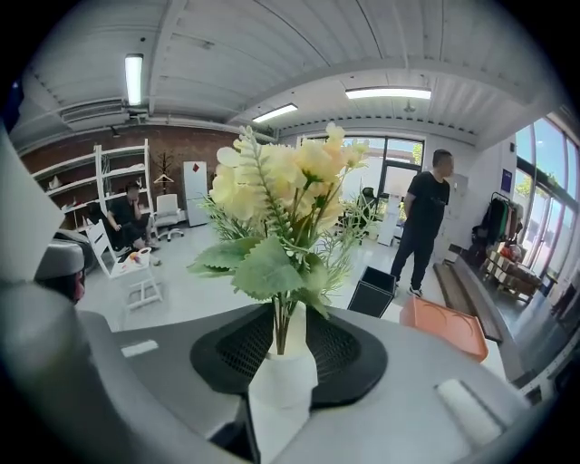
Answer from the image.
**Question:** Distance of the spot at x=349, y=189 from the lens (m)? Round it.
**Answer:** around 3.54 m

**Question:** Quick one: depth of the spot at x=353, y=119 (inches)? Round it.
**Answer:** around 101 in

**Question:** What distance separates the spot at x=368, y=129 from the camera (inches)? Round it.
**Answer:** around 99 in

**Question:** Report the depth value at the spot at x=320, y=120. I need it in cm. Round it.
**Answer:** around 303 cm

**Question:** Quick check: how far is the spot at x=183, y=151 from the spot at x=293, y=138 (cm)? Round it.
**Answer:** around 318 cm

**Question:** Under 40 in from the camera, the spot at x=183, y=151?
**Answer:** no

